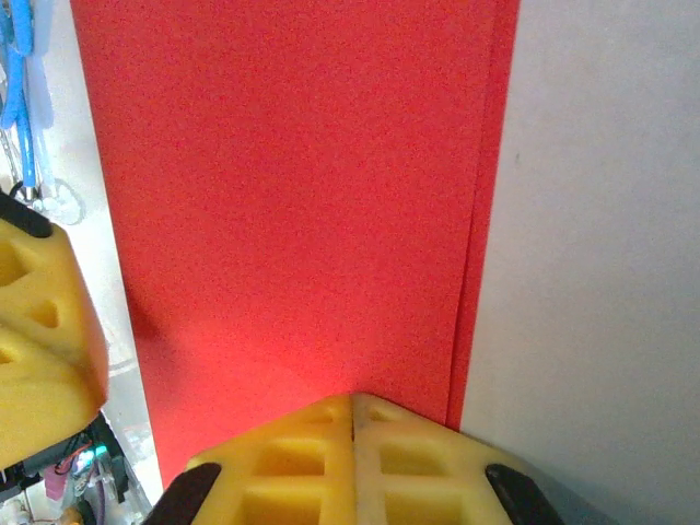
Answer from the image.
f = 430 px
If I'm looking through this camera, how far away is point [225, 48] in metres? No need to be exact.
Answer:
0.09 m
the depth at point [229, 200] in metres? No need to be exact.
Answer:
0.11 m
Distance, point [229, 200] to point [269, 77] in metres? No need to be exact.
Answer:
0.04 m
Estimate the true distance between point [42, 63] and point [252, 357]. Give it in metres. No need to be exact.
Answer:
0.25 m
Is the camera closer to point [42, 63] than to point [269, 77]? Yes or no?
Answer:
no
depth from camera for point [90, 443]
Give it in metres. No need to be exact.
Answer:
0.42 m
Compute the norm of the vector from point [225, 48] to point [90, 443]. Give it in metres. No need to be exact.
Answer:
0.46 m
